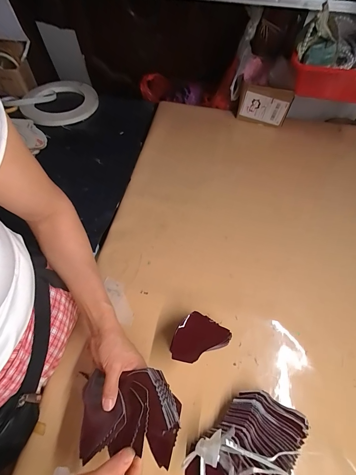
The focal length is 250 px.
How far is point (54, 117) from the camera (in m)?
0.843
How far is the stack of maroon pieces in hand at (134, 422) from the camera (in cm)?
34.9
